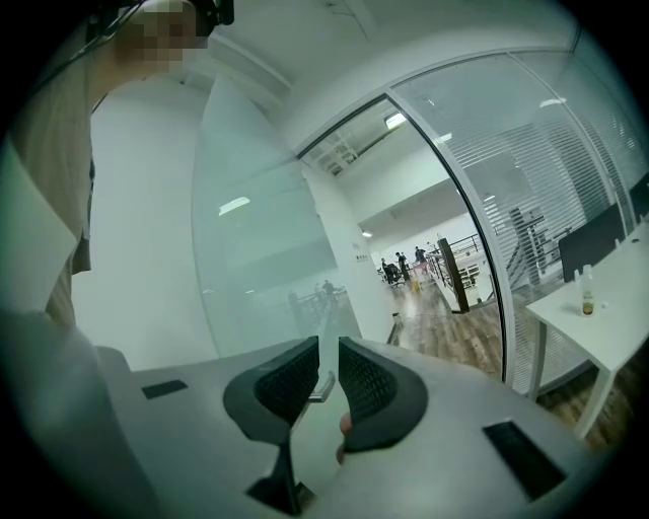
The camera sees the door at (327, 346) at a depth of 0.60 m.
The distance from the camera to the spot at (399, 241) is 3.10 m.
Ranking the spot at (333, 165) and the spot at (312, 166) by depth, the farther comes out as the spot at (333, 165).
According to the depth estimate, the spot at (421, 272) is 3.76 m from the camera.
